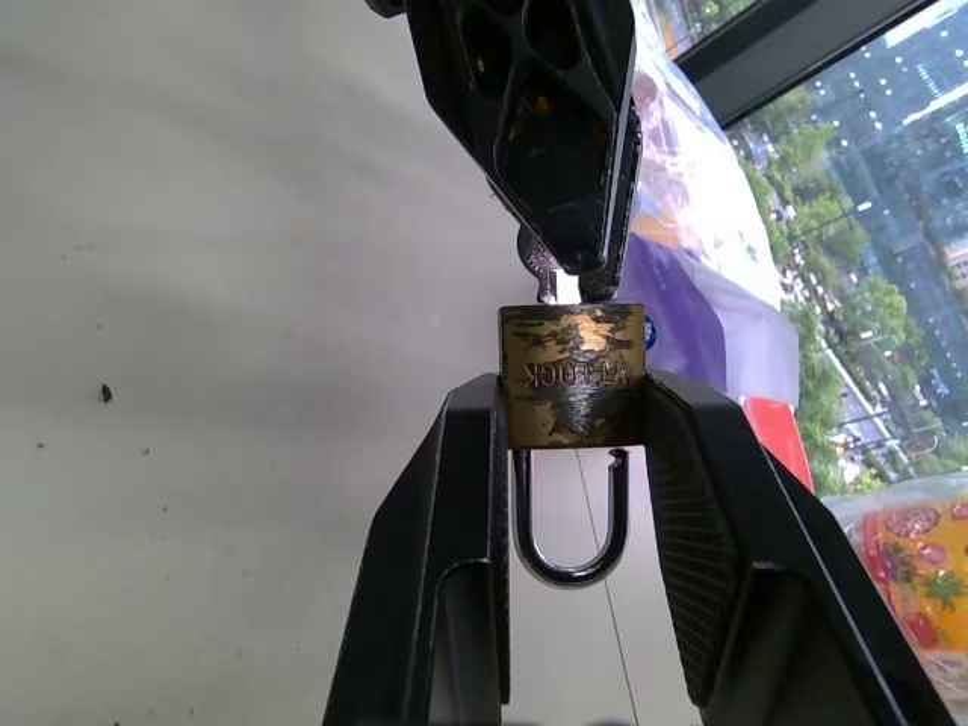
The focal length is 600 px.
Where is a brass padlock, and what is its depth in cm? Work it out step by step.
Pixel: (570, 375)
Edge pixels: (500, 378), (644, 374)
Apparent size = √((644 − 500)² + (378 − 374)²) = 144 px
Actual size ≈ 2.4 cm
Depth = focal length × actual size ÷ apparent size = 600 × 2.4 ÷ 144 = 10.0 cm
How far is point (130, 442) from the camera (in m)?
0.154
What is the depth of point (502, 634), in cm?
6.9
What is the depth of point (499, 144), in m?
0.092
